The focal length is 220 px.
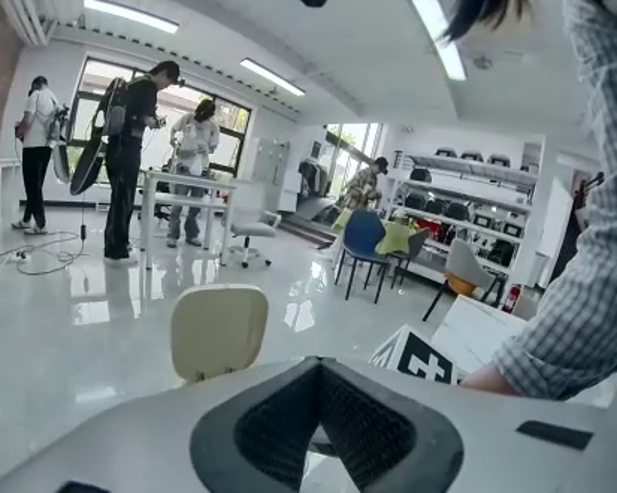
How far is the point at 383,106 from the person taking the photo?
3.70 meters

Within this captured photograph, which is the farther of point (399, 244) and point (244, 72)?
point (244, 72)

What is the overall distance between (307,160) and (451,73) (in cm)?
366.7

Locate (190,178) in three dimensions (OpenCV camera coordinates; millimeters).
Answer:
(-937, -544, 1651)

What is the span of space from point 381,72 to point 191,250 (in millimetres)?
3414

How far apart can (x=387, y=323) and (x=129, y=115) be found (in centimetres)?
249.9

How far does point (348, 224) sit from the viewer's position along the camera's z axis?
2216 millimetres

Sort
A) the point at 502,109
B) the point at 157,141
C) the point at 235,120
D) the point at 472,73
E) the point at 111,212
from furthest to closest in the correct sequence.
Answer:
the point at 235,120, the point at 157,141, the point at 502,109, the point at 472,73, the point at 111,212

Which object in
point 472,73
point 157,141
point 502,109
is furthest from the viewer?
point 157,141

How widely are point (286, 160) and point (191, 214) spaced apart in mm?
3074

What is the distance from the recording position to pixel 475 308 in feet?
3.80

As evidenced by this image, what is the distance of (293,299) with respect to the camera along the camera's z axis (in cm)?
178.9

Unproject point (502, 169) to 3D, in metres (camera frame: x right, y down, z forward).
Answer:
(2.452, -0.996, 2.257)

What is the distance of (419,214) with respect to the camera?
307.3cm

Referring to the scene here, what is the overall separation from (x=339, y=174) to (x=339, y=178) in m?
0.10

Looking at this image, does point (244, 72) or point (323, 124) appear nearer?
point (244, 72)

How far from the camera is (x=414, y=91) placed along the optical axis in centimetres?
288.0

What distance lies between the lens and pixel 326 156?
198.04 inches

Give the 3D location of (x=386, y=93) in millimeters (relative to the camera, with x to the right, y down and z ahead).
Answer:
(1258, -2524, 3200)

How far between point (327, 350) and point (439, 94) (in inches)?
145.67

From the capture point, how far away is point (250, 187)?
241.3cm

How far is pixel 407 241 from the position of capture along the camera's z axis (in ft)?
8.20

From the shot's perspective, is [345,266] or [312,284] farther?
[345,266]
